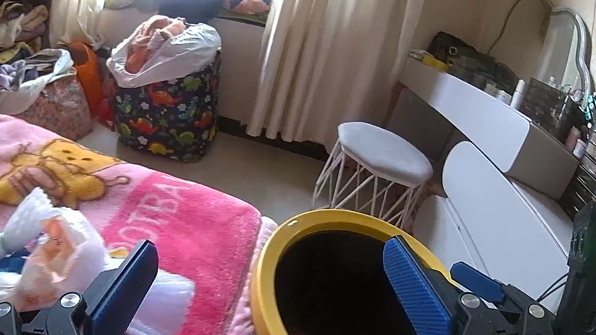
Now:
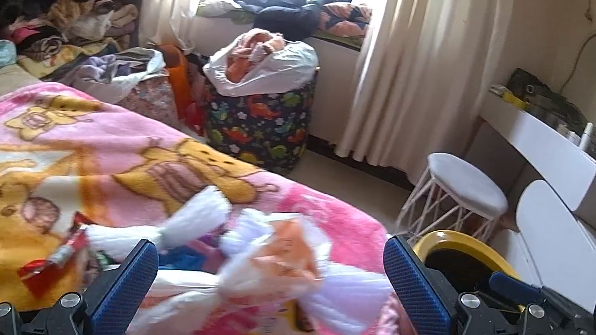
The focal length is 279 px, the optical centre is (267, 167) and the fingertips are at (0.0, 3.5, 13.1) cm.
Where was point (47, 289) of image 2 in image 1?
out of view
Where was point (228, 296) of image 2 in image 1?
[24, 296]
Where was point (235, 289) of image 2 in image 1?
[25, 289]
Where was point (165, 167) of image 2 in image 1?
[23, 173]
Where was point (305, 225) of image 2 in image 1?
[70, 222]
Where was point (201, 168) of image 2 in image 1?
[55, 169]
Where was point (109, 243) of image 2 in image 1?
out of view
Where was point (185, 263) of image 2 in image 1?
[15, 265]
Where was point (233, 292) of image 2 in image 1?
[25, 292]
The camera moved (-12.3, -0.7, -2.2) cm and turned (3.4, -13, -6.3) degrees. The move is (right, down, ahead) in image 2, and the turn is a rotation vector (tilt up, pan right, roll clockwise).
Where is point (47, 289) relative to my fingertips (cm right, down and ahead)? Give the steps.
In image 1: out of view, so can't triangulate
Estimated depth ≈ 16.6 cm
Right of the camera ≈ -19.0 cm
Down from the camera ≈ 10.5 cm
Offset = (right, down, depth) - fingertips = (-19.0, 10.5, 16.6) - (0.0, 3.5, 13.1) = (-19.0, 7.0, 3.5) cm
Between the fingers? no
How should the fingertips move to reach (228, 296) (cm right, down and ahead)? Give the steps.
In image 1: (24, 296)
Lens distortion: too large to triangulate
Estimated depth ≈ 17.3 cm
Right of the camera ≈ -2.6 cm
Down from the camera ≈ 8.8 cm
Offset = (right, down, depth) - fingertips = (-2.6, 8.8, 17.3) - (0.0, 3.5, 13.1) = (-2.6, 5.3, 4.2) cm
Between the fingers? no
